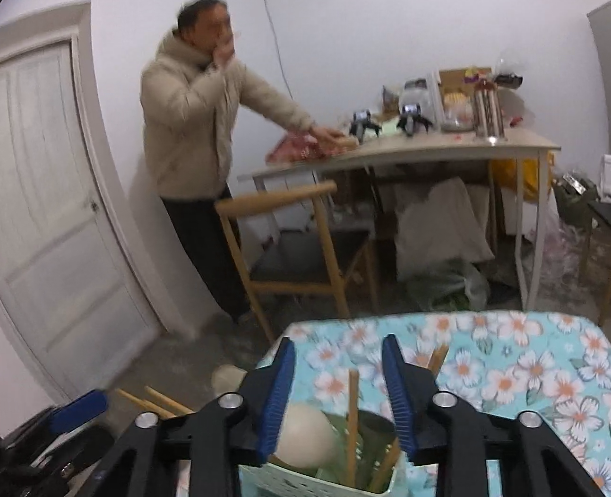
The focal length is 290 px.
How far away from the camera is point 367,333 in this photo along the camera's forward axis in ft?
1.488

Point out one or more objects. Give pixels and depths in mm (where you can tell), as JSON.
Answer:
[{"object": "white panelled door", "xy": [36, 200]}, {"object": "long pale table", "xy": [427, 152], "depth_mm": 806}, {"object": "beige padded jacket", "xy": [192, 119], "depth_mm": 884}]

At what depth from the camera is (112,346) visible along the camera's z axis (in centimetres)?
131.1

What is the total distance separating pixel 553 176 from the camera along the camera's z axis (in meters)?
1.378

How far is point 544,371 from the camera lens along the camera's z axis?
26.4cm

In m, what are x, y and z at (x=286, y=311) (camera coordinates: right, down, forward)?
(-0.101, 0.327, 1.489)

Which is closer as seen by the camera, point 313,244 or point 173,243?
point 313,244

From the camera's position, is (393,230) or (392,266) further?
(392,266)

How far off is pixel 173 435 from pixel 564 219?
199.7cm

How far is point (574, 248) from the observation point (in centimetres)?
100.1

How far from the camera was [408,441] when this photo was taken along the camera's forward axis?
0.057 m

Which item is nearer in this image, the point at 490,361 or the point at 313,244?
the point at 490,361

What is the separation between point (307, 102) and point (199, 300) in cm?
174.9

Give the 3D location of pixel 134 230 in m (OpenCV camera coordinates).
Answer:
(-0.867, -0.110, 1.284)

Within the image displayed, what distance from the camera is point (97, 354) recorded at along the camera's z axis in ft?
4.014

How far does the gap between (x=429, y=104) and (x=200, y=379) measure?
5.510ft

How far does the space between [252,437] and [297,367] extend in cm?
40.4

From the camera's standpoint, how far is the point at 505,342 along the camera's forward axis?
331 millimetres
